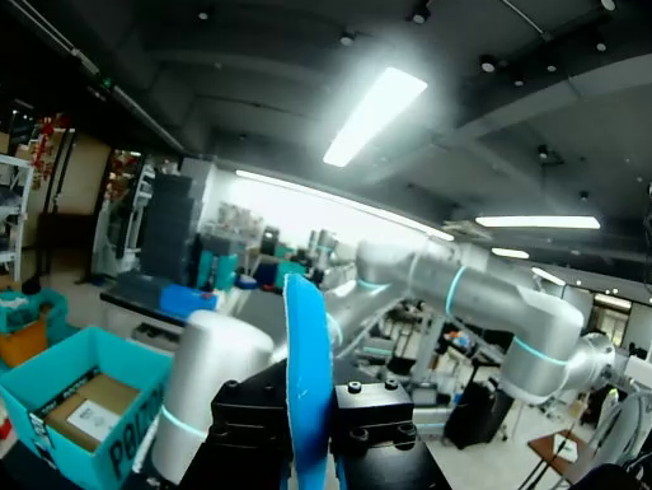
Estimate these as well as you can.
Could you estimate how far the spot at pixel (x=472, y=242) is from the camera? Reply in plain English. From the lens, the spot at pixel (x=472, y=242) is about 519.1 centimeters away.
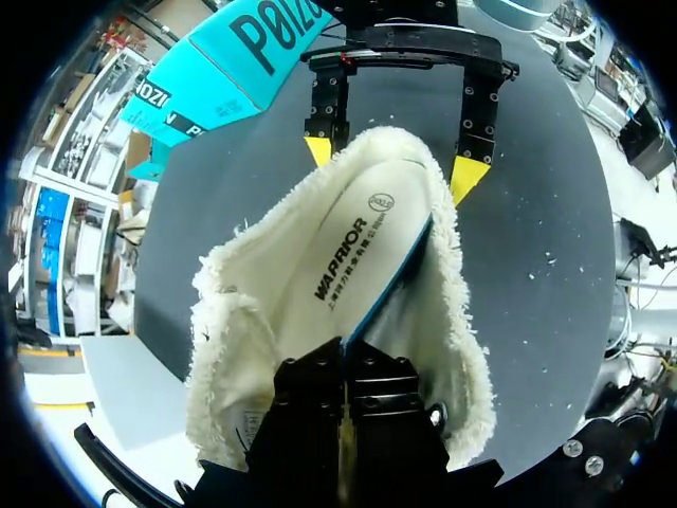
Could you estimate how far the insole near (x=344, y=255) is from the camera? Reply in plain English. From the lens, the insole near (x=344, y=255) is about 11.8 centimeters away.
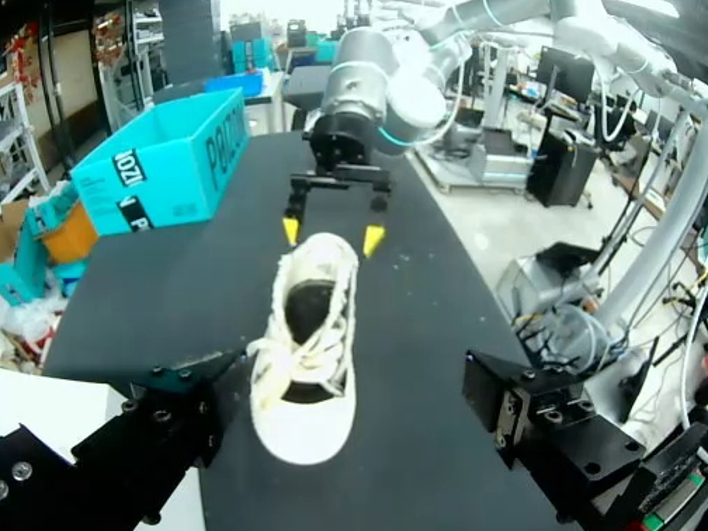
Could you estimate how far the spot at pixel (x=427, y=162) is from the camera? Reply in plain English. From the lens, the spot at pixel (x=427, y=162) is about 221.7 centimeters away.
